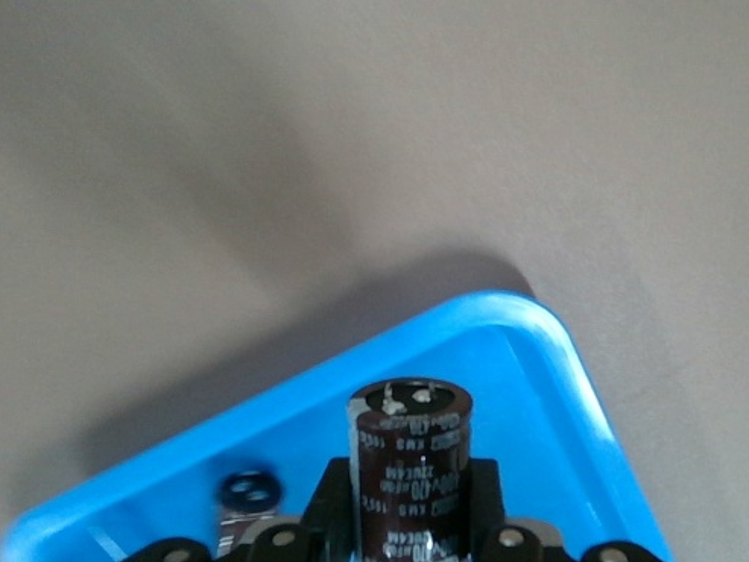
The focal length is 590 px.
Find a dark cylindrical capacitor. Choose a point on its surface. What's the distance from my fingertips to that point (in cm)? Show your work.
Where the fingertips would meet: at (411, 513), depth ≈ 16.4 cm
Dark cylindrical capacitor: at (407, 421), depth ≈ 13.0 cm
Ahead = object depth − fingertip depth = 13.0 − 16.4 = -3.4 cm
Right of the fingertips ≈ 0.1 cm
Down from the fingertips ≈ -3.3 cm
Total distance = √(ahead² + right² + down²) = √((-3.4)² + 0.1² + (-3.3)²) = 4.7 cm
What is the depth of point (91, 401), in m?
0.259
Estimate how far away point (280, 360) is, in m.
0.260
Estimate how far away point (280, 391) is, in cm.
22.5
